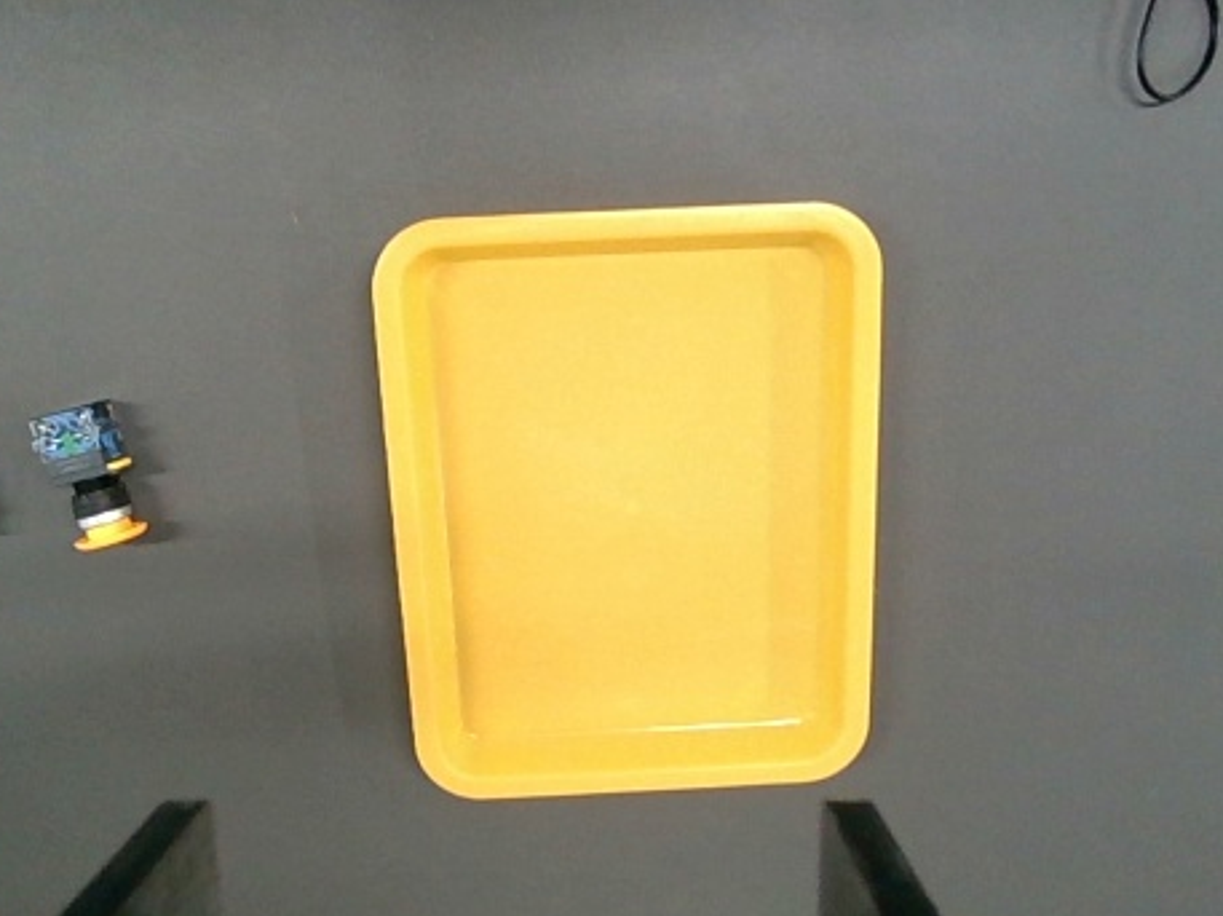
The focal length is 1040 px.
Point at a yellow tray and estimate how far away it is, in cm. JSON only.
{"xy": [632, 395], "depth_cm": 58.2}
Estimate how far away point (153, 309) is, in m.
0.569
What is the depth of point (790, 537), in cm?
60.5
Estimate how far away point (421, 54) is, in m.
0.538
